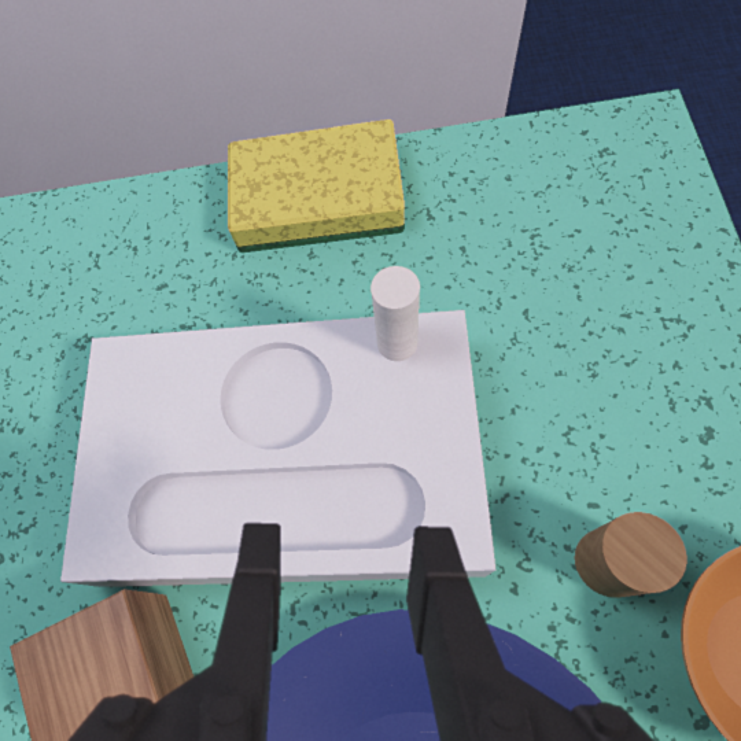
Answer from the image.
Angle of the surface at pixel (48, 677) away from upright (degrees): 90
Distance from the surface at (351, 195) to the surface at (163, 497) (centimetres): 18.1
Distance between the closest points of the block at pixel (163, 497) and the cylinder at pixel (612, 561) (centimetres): 3.9
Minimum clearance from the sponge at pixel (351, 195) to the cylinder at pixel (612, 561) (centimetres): 17.9
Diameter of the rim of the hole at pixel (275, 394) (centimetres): 5.2
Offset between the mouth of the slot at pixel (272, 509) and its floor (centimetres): 0.8
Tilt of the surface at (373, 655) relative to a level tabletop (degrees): 25
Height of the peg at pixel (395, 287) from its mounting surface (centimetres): 5.1
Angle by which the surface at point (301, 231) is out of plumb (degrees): 2
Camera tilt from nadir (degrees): 22
